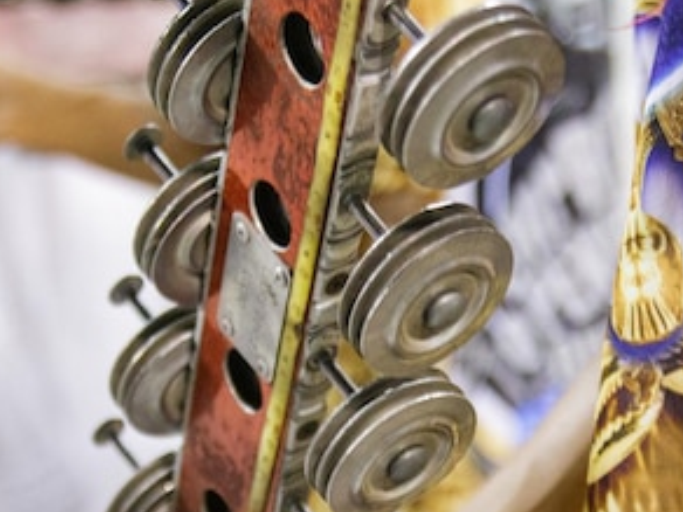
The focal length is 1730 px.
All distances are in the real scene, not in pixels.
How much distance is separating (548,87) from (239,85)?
0.42 ft

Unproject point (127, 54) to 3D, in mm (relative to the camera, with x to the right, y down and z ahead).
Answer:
(-193, -181, 1568)

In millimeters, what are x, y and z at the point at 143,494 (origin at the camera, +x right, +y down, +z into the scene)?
(-81, 98, 709)

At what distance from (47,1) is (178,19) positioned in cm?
108

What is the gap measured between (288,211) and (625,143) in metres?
0.69

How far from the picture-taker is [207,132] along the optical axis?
0.62m

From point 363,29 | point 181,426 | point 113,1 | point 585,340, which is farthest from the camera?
point 113,1

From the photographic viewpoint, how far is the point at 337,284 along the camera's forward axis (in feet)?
1.91

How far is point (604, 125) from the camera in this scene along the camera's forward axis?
124 centimetres

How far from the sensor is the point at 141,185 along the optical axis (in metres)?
1.63

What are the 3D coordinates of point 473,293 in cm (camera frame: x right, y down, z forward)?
(4, 1, 55)

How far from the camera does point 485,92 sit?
0.50 metres

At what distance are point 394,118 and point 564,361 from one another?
0.78m

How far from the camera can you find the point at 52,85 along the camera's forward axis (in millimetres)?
1533

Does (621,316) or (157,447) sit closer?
(621,316)

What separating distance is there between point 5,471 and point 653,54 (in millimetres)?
1510

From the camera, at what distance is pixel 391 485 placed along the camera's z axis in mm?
587

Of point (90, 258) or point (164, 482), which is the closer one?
point (164, 482)

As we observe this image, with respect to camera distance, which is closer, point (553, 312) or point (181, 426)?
point (181, 426)

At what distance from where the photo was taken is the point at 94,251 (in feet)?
5.87

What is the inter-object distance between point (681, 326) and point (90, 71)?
3.49 ft

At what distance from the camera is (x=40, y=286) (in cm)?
191

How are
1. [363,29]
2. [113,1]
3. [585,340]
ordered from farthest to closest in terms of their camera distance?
1. [113,1]
2. [585,340]
3. [363,29]
